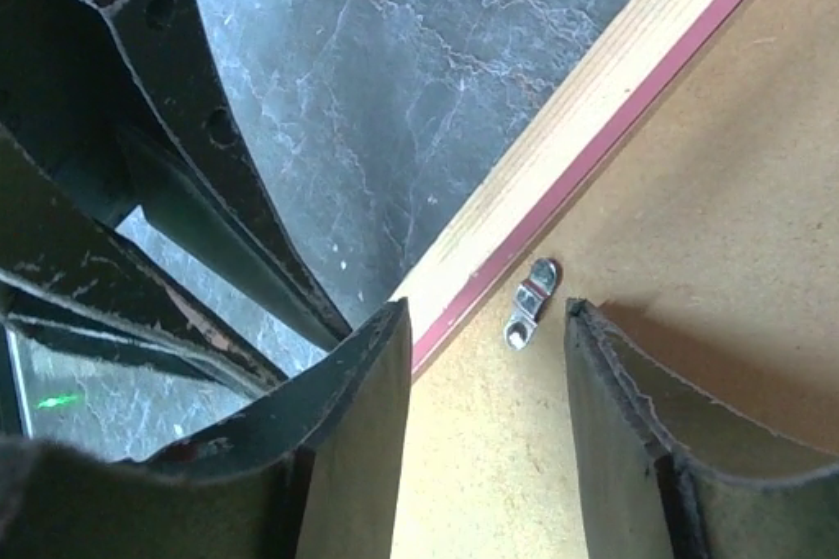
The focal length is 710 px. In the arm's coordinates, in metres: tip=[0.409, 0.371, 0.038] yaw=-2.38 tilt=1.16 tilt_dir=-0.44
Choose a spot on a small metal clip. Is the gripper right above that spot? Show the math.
Small metal clip: at (539, 286)
Going straight down, the gripper lands at: (537, 316)
Gap right in the image ≈ 0.002 m
Gap up in the image ≈ 0.006 m
Image right, in the arm's axes = (cos(yaw), sin(yaw)) = (cos(-2.38), sin(-2.38)) = (-0.724, -0.690)
Image up, in the arm's axes = (-sin(yaw), cos(yaw)) = (0.690, -0.724)
Move = gap right × image right + gap up × image up = 0.002 × (-0.724, -0.690) + 0.006 × (0.690, -0.724) = (0.003, -0.006) m
Goal = tip + move = (0.409, 0.371) + (0.003, -0.006) = (0.412, 0.365) m
Length of the move = √(0.003² + (-0.006)²) = 0.007 m
Lined up (within 0.02 m)? 0.007 < 0.02, so yes
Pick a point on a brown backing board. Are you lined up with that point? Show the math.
Brown backing board: at (838, 236)
Going straight down, the gripper lands at: (537, 316)
Gap right in the image ≈ 0.065 m
Gap up in the image ≈ 0.012 m
Image right, in the arm's axes = (cos(yaw), sin(yaw)) = (cos(-2.38), sin(-2.38)) = (-0.724, -0.690)
Image up, in the arm's axes = (-sin(yaw), cos(yaw)) = (0.690, -0.724)
Move = gap right × image right + gap up × image up = 0.065 × (-0.724, -0.690) + 0.012 × (0.690, -0.724) = (-0.039, -0.054) m
Goal = tip + move = (0.409, 0.371) + (-0.039, -0.054) = (0.370, 0.317) m
Length of the move = √((-0.039)² + (-0.054)²) = 0.067 m
Lined up (within 0.02 m)? 0.067 ≥ 0.02, so no
